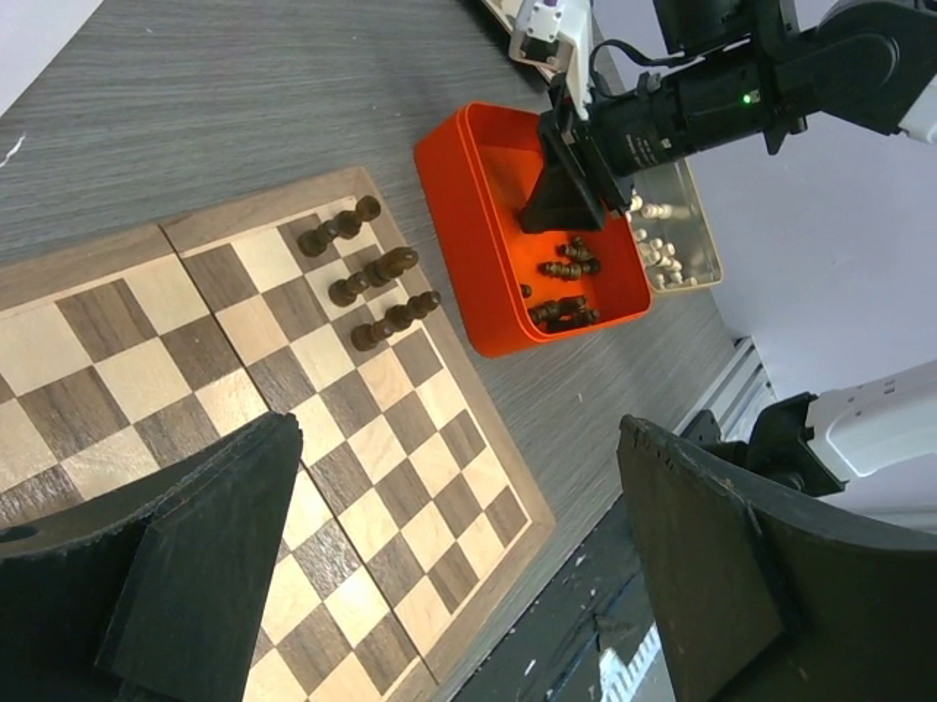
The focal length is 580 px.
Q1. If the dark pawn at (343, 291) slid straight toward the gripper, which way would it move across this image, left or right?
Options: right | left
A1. right

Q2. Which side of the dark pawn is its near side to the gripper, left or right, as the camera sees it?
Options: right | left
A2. right

